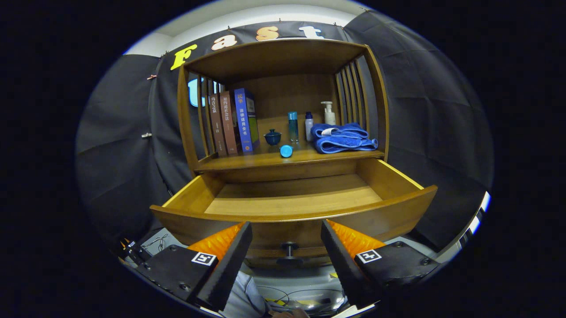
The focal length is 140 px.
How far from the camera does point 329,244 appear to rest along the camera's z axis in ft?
0.343

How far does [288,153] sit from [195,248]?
320mm

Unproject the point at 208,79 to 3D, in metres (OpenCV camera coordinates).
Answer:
(-0.326, -0.414, 0.441)

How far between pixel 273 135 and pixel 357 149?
313mm

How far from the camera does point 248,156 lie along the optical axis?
1.402ft

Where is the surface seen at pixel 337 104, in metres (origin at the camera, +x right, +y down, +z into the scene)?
(0.242, -0.326, 0.604)

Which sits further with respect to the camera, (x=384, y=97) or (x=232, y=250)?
(x=384, y=97)

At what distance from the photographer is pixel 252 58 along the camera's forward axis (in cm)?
35.6

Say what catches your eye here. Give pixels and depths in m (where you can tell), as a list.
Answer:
- taller blue hardback book (244, 120): 0.473 m
- draped black cloth wall (115, 132)
- pale ceiling strip (265, 13)
- grey floor (269, 276)
- small clip (151, 77)

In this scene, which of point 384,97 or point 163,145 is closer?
point 384,97

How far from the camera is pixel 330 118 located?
54.4 centimetres

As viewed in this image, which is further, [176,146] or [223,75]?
[176,146]

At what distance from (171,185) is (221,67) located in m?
1.304

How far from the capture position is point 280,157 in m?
0.372

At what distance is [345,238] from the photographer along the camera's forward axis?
0.321 feet

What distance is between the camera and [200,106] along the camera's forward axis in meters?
0.417

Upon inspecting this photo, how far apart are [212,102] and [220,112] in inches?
2.28

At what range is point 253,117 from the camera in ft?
1.913
